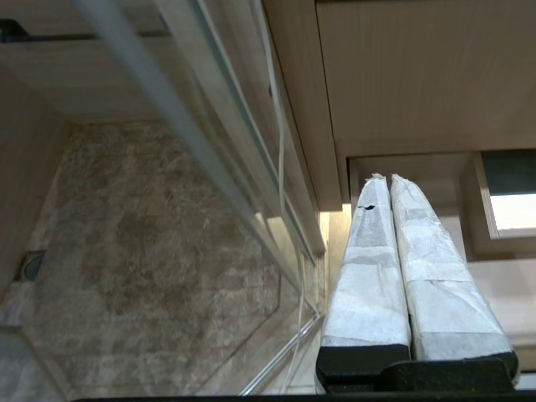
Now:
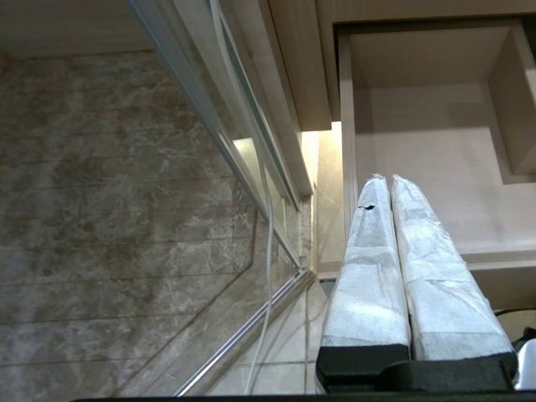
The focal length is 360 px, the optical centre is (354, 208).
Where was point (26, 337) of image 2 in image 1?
[108, 364]
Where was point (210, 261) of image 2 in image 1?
[246, 305]
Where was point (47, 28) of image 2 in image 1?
[107, 104]
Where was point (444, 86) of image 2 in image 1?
[429, 179]
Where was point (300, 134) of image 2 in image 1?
[317, 213]
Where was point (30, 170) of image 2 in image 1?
[98, 225]
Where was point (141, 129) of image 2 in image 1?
[185, 191]
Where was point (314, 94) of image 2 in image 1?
[332, 191]
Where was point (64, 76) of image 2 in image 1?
[118, 141]
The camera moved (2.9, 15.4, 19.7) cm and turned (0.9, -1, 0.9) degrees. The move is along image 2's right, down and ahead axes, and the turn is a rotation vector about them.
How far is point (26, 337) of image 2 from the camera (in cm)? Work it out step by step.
In image 1: (108, 364)
Lens distortion: small
With the camera's turn undone = (108, 364) rotated by (-0.9, 1, -0.9) degrees = (118, 373)
Disparity in x = 118 − 26 = 92 px
Pixels from centre = 118 − 354 = -236 px
Depth = (focal length × move right − pixels from centre × move ahead) ÷ disparity = (360 × 2.9 − (-236) × 19.7) ÷ 92 = (1044 − (-4649.2)) ÷ 92 = 5693.2 ÷ 92 = 61.9 cm
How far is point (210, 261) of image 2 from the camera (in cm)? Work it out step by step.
In image 1: (246, 305)
Lens distortion: small
With the camera's turn undone = (246, 305) rotated by (-0.9, 1, -0.9) degrees = (254, 312)
Disparity in y = 312 − 261 = 51 px
Pixels from centre = 312 − 208 = 104 px
Depth = (focal length × move down − pixels from centre × move ahead) ÷ disparity = (360 × 15.4 − 104 × 19.7) ÷ 51 = (5544 − 2048.8) ÷ 51 = 3495.2 ÷ 51 = 68.5 cm
